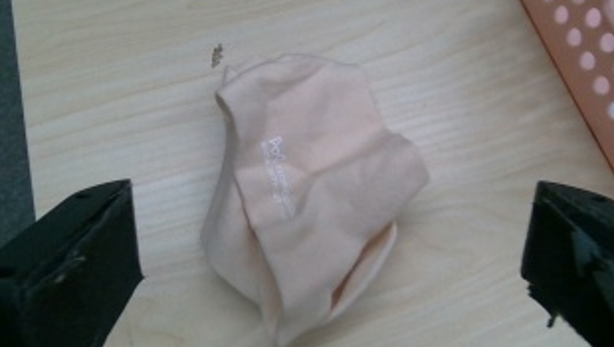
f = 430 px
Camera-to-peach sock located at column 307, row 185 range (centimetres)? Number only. 18.9
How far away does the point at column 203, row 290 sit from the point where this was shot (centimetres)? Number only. 20.5
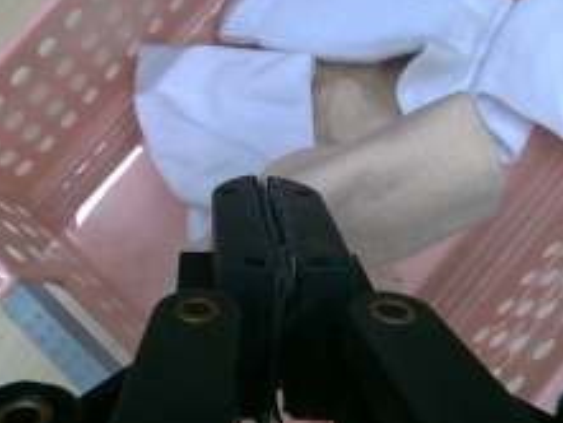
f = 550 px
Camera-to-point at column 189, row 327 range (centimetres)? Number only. 6.9
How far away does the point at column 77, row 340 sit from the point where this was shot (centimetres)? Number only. 17.1
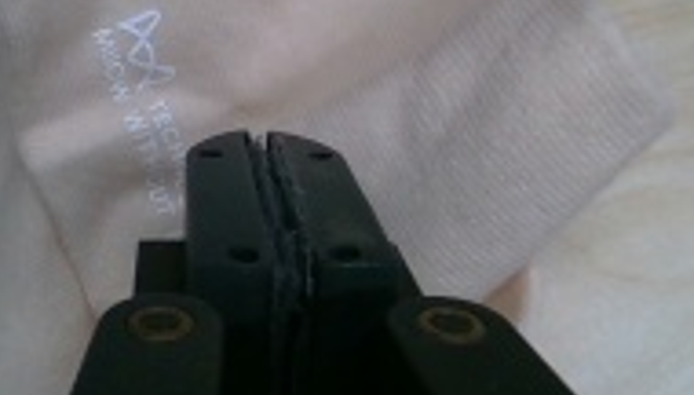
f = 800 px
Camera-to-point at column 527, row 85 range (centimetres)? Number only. 12.1
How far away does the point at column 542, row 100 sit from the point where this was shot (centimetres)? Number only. 12.1
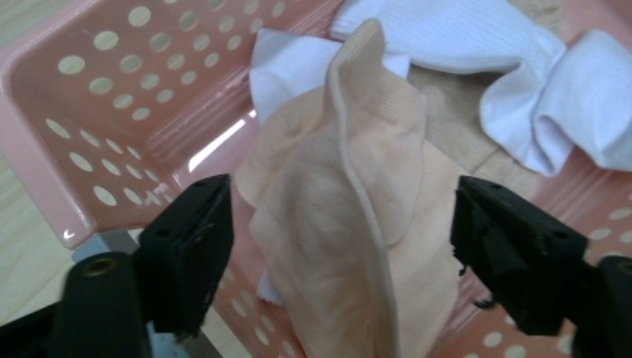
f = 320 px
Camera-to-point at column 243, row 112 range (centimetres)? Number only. 18.4
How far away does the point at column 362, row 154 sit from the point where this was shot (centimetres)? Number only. 13.4
